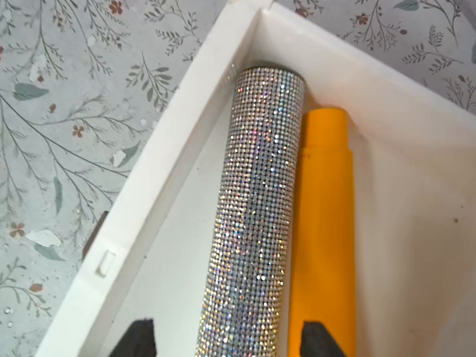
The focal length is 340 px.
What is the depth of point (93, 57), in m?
0.357
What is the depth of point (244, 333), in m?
0.152
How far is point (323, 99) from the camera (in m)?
0.190
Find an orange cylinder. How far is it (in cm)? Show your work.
Position in the image: (323, 230)
Edge pixels: (290, 282), (355, 285)
Apparent size = √((355 - 290)² + (285 - 282)²) = 65 px
True size ≈ 3.3 cm
Distance from the camera = focal length · true size / apparent size = 340 · 3.3 / 65 = 17.3 cm
